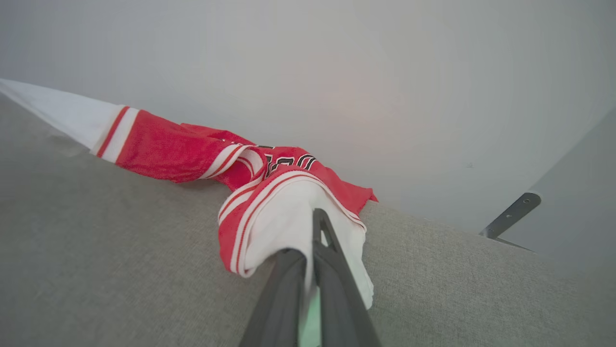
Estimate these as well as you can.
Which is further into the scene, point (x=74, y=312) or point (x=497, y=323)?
Point (x=497, y=323) is further away.
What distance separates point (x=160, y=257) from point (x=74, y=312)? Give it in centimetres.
About 6.5 cm.
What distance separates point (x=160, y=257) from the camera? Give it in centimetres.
Estimated at 20.2 cm.
